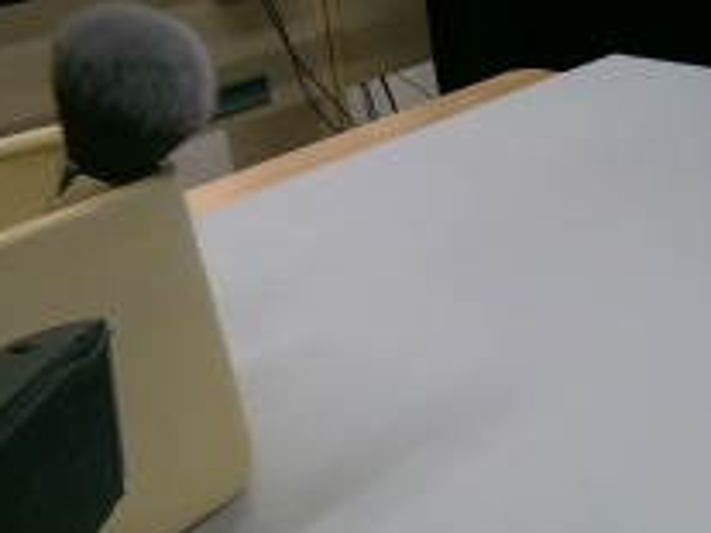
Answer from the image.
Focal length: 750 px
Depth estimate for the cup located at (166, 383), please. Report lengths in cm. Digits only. 20.0
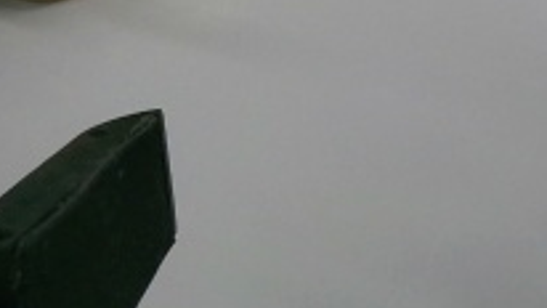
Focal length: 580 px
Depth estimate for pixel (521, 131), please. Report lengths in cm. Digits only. 22.6
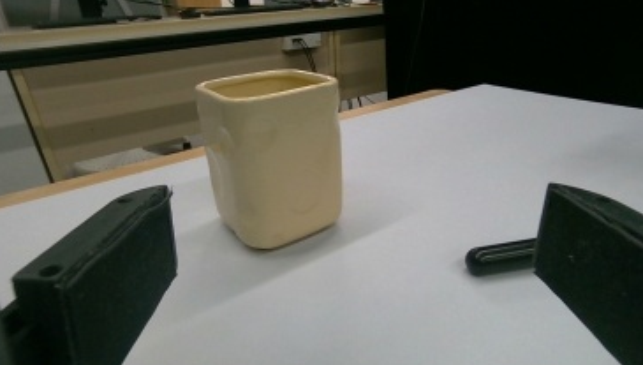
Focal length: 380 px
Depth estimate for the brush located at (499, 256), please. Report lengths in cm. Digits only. 23.1
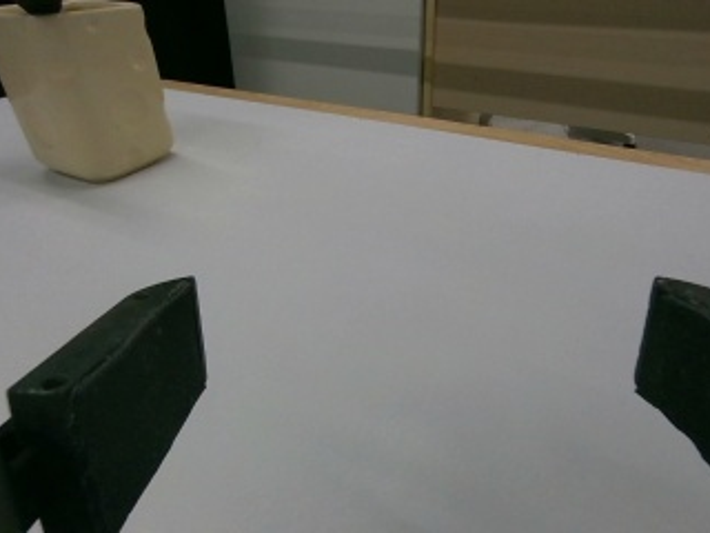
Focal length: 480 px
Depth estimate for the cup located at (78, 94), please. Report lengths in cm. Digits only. 32.0
